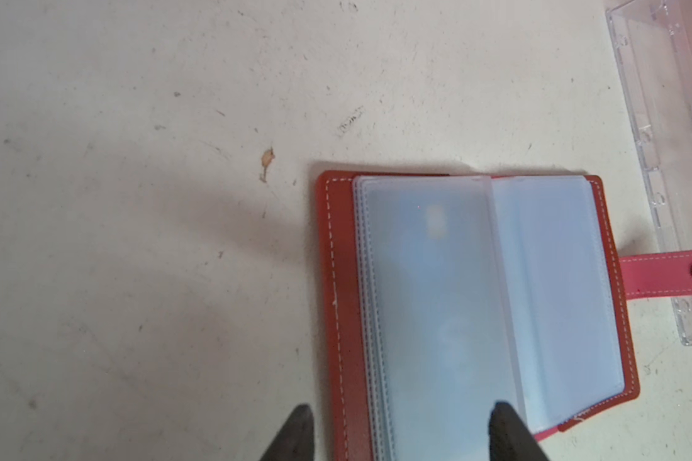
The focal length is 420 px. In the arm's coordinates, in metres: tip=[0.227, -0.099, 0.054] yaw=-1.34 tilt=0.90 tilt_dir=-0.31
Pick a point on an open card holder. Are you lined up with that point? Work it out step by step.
Open card holder: at (341, 277)
Going straight down, the gripper lands at: (328, 405)
Error right in the picture ~ 0.002 m
Error up in the picture ~ 0.035 m
Picture right, in the arm's axes = (cos(yaw), sin(yaw)) = (cos(-1.34), sin(-1.34)) = (0.229, -0.973)
Picture up, in the arm's axes = (-sin(yaw), cos(yaw)) = (0.973, 0.229)
Move = error right * picture right + error up * picture up = 0.002 * (0.229, -0.973) + 0.035 * (0.973, 0.229) = (0.035, 0.006) m
Goal = tip + move = (0.227, -0.099) + (0.035, 0.006) = (0.262, -0.093) m
Length of the move = sqrt(0.035**2 + 0.006**2) = 0.036 m
Lined up (within 0.02 m)? 0.036 >= 0.02, so no
